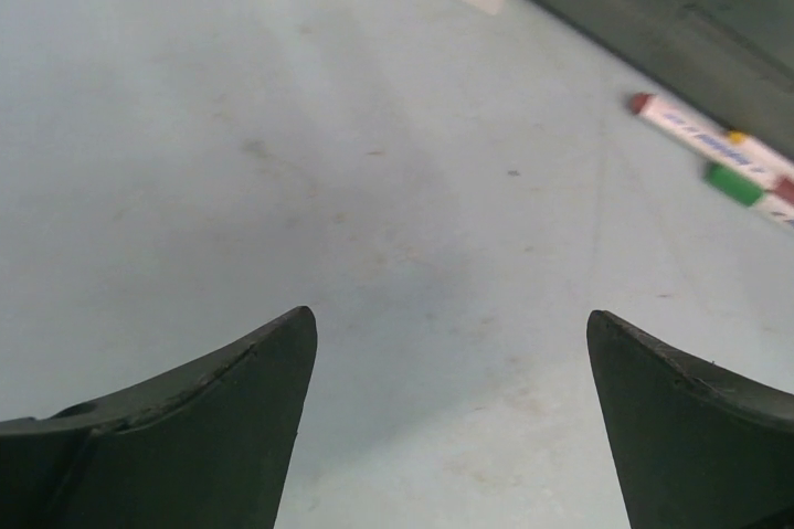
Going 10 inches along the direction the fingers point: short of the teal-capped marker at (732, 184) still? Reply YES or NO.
NO
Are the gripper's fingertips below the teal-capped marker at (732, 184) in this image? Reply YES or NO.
YES
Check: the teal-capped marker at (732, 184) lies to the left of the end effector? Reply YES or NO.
NO
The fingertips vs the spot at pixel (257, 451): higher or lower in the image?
higher
